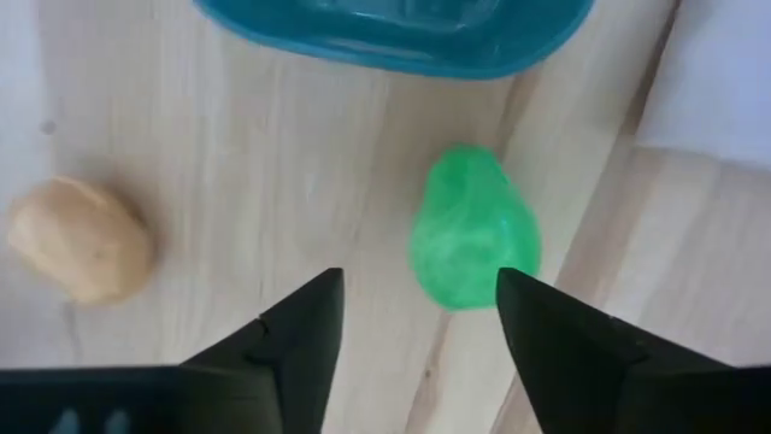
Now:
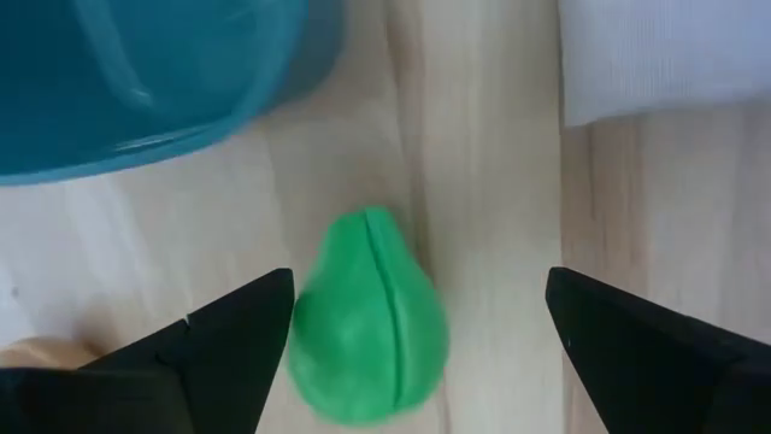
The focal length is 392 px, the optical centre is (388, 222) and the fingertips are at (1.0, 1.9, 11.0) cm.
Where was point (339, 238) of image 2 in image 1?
[448, 170]
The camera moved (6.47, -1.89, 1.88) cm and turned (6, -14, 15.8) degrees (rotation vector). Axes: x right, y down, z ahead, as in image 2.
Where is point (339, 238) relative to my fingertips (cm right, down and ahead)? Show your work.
Same point in image 1: (448, 170)
Lens distortion: small
Without the rotation = (448, 170) rotated by (-6, 14, -15.8) degrees = (537, 180)
Parallax in x = 537 − 339 = 198 px
Pixels from centre = 537 − 388 = 149 px
Depth = (focal length × move right − pixels from centre × move ahead) / parallax = (392 × 6.47 − 149 × 1.88) / 198 = (2536.24 − 280.12) / 198 = 2256.12 / 198 = 11.4 cm
Right of the camera = (x − centre x) × depth / focal length = (339 − 388) × 11.4 / 392 = -1.4 cm
Down from the camera = (y − centre y) × depth / focal length = (238 − 222) × 11.4 / 392 = 0.5 cm
From the fingertips = (right, down, depth) − fingertips = (-1.4, 0.5, 11.4) − (1.0, 1.9, 11.0) = (-2.4, -1.4, 0.4) cm
If I closed now, would that point be between the fingertips? maybe
